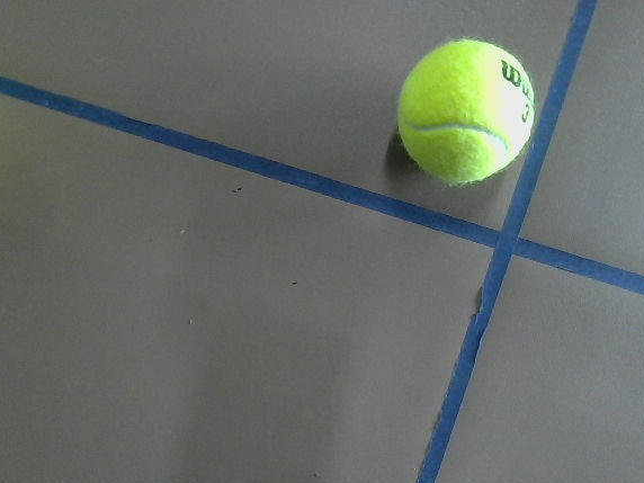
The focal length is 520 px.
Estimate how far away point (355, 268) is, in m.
0.307
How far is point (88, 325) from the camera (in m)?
0.319
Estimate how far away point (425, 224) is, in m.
0.304
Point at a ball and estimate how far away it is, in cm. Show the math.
Location: (467, 95)
Endpoints: (405, 145), (527, 75)
Size in the image = sqrt((527 - 405)**2 + (145 - 75)**2) = 141 px
Real size ~ 6.5 cm
Distance = focal length * real size / size in the image = 520 * 6.5 / 141 = 24.0 cm
